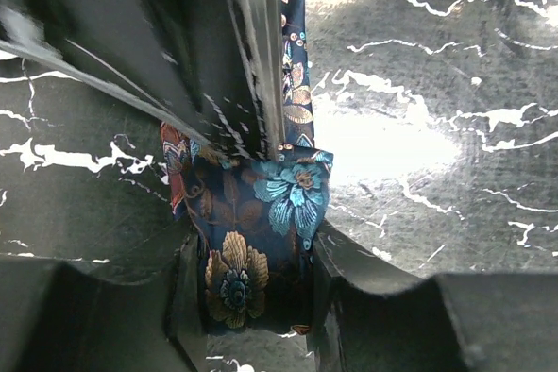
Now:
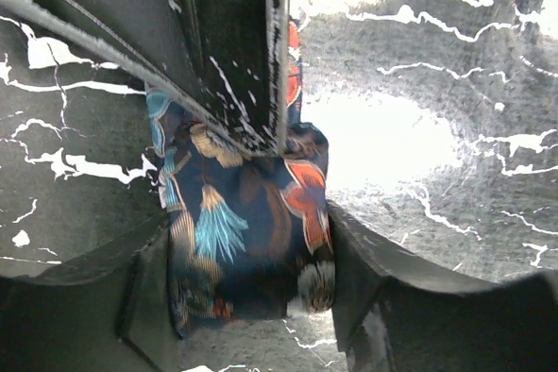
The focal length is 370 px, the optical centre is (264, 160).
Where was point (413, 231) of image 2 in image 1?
[392, 213]
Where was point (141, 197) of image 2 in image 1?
[111, 186]
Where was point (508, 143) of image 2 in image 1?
[487, 119]
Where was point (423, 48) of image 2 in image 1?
[394, 24]
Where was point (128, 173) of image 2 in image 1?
[98, 161]
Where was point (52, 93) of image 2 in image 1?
[19, 83]
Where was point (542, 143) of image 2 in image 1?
[523, 118]
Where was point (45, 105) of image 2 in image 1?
[13, 96]
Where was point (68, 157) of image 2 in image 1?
[37, 147]
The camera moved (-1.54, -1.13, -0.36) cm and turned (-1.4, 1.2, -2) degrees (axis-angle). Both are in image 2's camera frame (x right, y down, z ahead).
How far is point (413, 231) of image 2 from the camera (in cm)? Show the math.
Match in image 1: (392, 213)
Lens distortion: small
With the camera's turn undone = (392, 213) rotated by (1.4, -1.2, 2) degrees = (381, 208)
Parallax in x = 381 - 413 = -32 px
Pixels from centre = 381 - 264 = 117 px
Depth = (focal length * move right - pixels from centre * move ahead) / parallax = (370 * (-1.54) - 117 * (-0.36)) / (-32) = (-569.8 - (-42.12)) / (-32) = -527.68 / (-32) = 16.5 cm
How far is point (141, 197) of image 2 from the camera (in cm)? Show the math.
Match in image 1: (111, 186)
Lens distortion: small
With the camera's turn undone = (111, 186) rotated by (1.4, -1.2, 2) degrees = (101, 172)
Parallax in x = 101 - 141 = -40 px
Pixels from centre = 101 - 264 = -163 px
Depth = (focal length * move right - pixels from centre * move ahead) / parallax = (370 * (-1.54) - (-163) * (-0.36)) / (-40) = (-569.8 - 58.68) / (-40) = -628.48 / (-40) = 15.7 cm
